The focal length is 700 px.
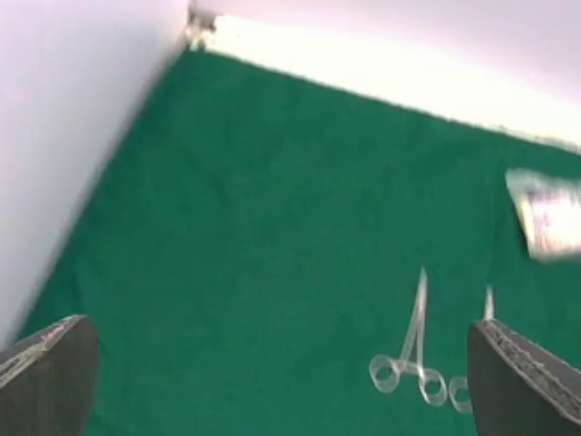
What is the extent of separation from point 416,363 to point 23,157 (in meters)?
0.387

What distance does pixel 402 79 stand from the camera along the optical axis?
88.1 centimetres

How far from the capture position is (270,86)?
2.763 feet

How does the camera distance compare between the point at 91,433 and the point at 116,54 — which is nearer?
the point at 91,433

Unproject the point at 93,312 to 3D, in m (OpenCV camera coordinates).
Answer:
(-0.180, 0.086, 0.639)

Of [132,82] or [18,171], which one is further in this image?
[132,82]

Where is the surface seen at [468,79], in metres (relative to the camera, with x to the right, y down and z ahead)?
(0.223, -0.173, 0.878)

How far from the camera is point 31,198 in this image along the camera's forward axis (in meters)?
0.587

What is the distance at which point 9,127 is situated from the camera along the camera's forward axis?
1.712ft

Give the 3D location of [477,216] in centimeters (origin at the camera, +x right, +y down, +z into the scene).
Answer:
(20.5, -0.2, 76.3)

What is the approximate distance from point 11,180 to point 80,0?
15.8cm

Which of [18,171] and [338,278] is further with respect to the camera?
[338,278]

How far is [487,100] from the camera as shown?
0.877 metres

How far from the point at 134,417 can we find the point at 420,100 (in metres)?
0.508

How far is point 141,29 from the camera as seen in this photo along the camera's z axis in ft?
2.437

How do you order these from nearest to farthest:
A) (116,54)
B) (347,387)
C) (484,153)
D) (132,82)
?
1. (347,387)
2. (116,54)
3. (132,82)
4. (484,153)

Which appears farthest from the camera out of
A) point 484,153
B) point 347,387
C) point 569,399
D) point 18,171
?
point 484,153

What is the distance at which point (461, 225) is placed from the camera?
0.752 meters

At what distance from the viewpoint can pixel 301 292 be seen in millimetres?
679

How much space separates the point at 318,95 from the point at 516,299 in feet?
1.090

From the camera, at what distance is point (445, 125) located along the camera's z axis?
2.759 ft

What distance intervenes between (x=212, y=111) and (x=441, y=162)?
26.8 centimetres

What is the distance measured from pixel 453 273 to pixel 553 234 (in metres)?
0.126
